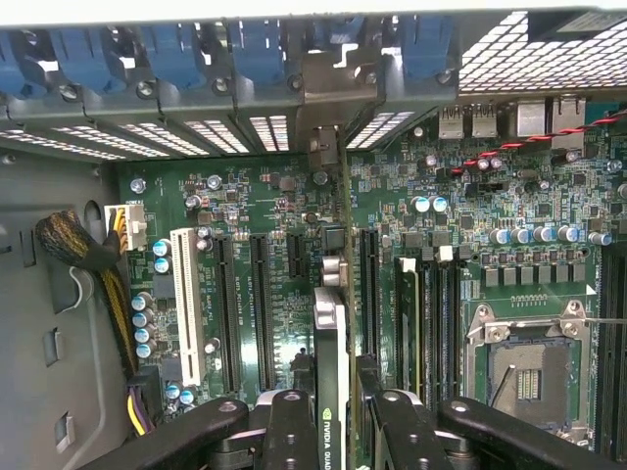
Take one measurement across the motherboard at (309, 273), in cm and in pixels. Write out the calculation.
Actual size: about 27.9 cm
Endpoints: (129, 265), (600, 288)
Apparent size = sqrt((600 - 129)^2 + (288 - 265)^2) = 472 px
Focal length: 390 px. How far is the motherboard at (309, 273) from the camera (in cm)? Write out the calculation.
Distance from the camera = focal length * actual size / apparent size = 390 * 27.9 / 472 = 23.1 cm
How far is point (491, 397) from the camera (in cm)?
23.3
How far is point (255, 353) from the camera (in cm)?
22.5
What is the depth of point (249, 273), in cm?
22.1
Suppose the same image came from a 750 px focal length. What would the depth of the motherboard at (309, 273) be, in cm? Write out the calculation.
Distance from the camera = focal length * actual size / apparent size = 750 * 27.9 / 472 = 44.3 cm
